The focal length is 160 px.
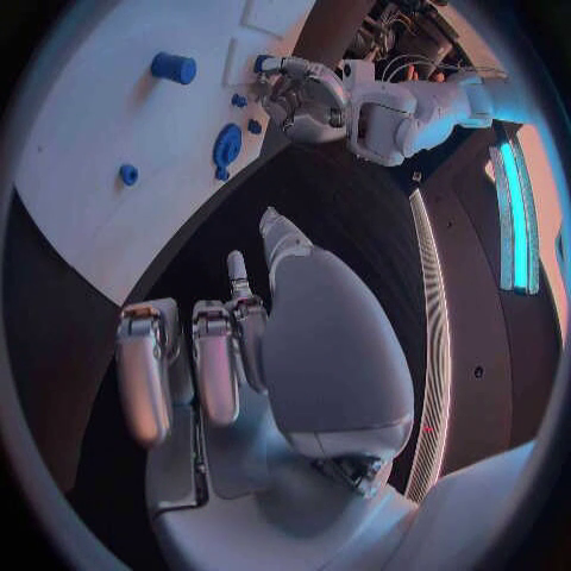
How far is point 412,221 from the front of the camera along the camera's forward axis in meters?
1.571

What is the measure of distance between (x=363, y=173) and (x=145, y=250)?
180.7 centimetres

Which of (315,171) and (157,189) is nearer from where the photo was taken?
(157,189)

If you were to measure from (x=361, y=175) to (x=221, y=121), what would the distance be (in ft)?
5.228

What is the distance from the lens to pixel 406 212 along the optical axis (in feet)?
5.142

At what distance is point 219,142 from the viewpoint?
0.189 m

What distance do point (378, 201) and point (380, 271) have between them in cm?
68.5

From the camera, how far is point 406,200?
170.5 centimetres

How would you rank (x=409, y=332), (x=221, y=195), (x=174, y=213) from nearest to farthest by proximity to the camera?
(x=174, y=213) → (x=221, y=195) → (x=409, y=332)

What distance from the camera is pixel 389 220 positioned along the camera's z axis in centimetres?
128.8

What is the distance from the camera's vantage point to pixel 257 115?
0.237 m

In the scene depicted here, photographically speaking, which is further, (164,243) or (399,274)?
(399,274)

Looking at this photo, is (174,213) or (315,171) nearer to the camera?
(174,213)

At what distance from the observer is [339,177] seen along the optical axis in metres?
1.149

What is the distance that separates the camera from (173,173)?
150mm

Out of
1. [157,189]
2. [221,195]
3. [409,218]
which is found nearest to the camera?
[157,189]

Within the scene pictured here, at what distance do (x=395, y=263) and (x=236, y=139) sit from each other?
4.538 feet

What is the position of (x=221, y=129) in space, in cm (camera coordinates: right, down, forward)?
(-8.8, -18.4, 18.2)

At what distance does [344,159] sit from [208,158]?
152.9 centimetres

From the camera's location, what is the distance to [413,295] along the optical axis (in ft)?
3.721

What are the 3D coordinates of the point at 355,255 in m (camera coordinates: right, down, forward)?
(0.478, -0.155, 0.967)

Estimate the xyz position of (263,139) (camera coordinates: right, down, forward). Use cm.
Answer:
(-4.5, -28.6, 32.9)

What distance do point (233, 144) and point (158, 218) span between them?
14.6 centimetres
